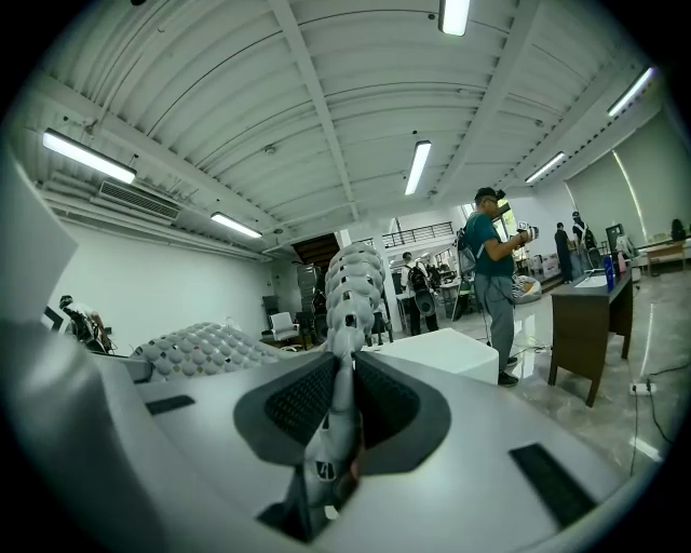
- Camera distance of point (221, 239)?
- 3.32m
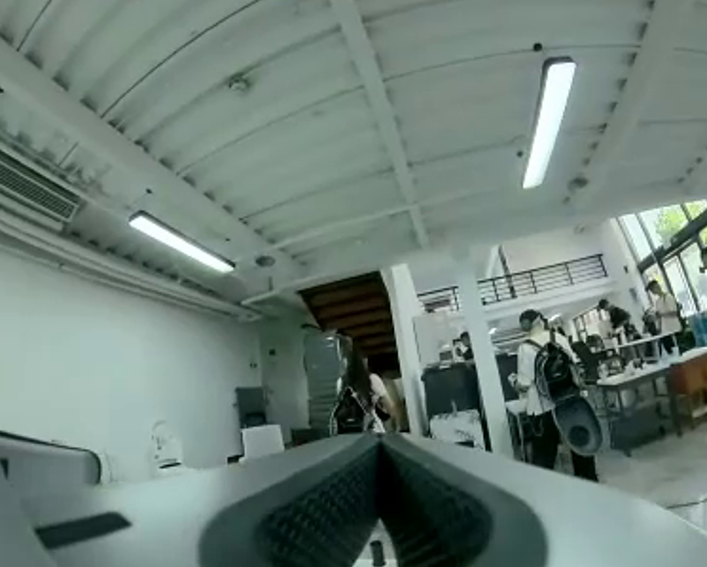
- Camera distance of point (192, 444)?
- 3.15m
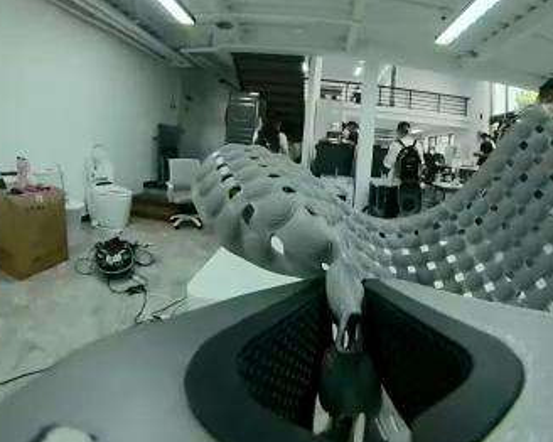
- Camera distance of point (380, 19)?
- 2.24m
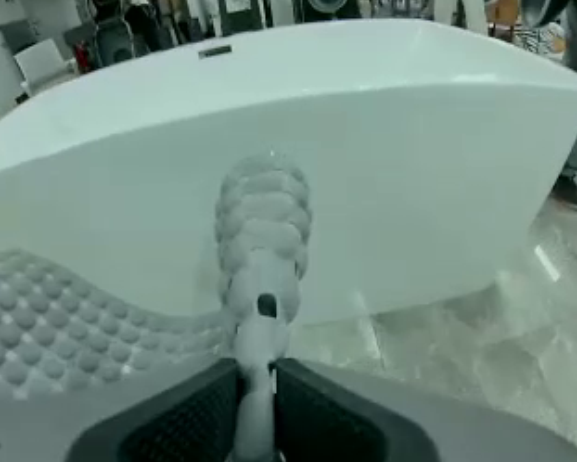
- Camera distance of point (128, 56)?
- 1.62m
